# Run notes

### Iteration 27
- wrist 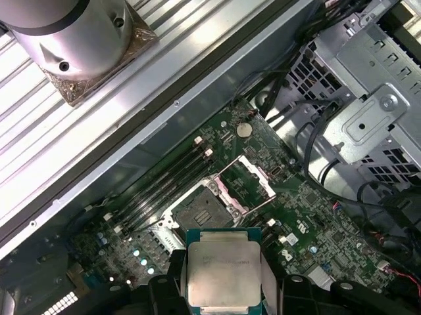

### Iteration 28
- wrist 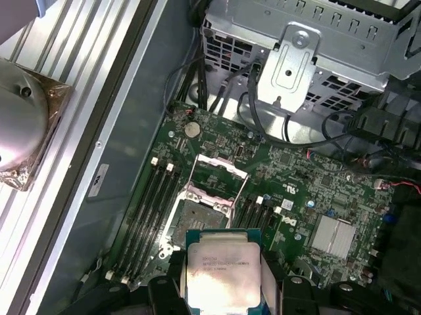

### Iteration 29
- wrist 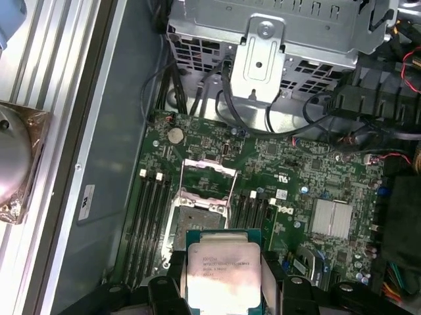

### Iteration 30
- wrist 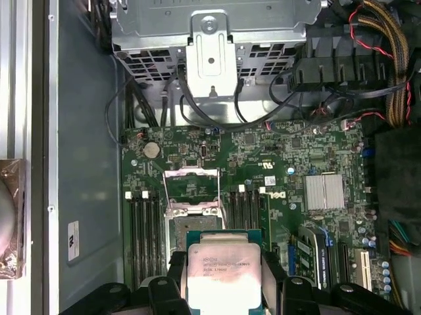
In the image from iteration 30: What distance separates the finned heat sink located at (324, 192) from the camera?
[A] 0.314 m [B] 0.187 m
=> [A] 0.314 m
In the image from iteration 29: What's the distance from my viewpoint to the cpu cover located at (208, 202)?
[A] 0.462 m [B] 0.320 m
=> [B] 0.320 m
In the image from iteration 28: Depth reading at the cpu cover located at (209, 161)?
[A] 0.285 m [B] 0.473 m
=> [A] 0.285 m
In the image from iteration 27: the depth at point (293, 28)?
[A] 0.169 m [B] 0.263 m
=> [B] 0.263 m
